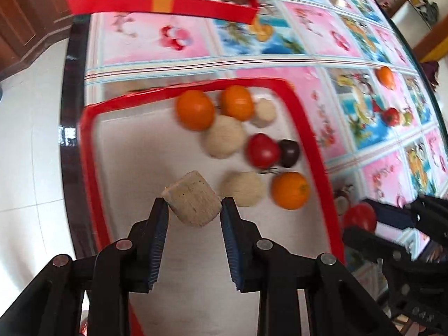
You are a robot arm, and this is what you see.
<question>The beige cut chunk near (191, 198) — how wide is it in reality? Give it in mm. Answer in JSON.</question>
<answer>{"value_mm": 24}</answer>
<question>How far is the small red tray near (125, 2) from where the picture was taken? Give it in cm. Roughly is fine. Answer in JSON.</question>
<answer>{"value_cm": 22}</answer>
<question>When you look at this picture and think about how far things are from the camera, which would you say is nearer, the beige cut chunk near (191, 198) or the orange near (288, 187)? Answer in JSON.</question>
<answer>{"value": "beige cut chunk"}</answer>
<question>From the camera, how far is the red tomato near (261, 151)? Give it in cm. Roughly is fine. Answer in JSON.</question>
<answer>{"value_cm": 18}</answer>
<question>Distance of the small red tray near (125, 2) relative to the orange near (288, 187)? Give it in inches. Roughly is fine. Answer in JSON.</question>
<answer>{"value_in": 11}</answer>
